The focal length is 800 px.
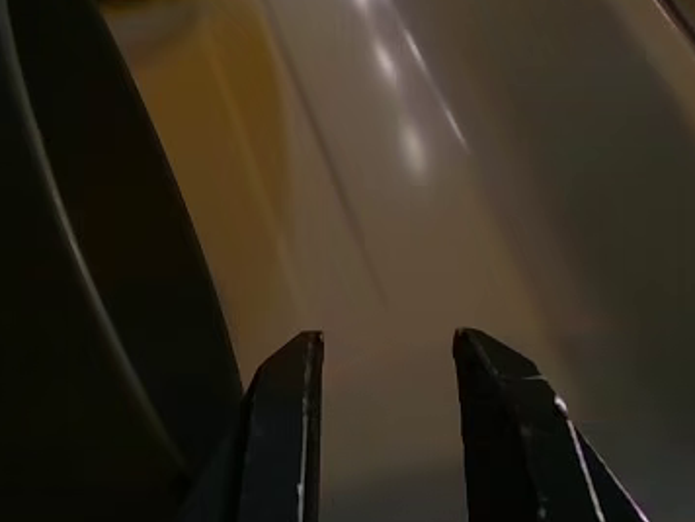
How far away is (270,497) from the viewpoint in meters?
0.07

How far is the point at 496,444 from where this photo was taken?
3.28 inches

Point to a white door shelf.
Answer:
(531, 200)

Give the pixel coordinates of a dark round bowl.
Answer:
(2, 241)

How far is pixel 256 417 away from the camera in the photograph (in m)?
0.08

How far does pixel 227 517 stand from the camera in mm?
71

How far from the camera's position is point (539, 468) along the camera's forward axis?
74mm
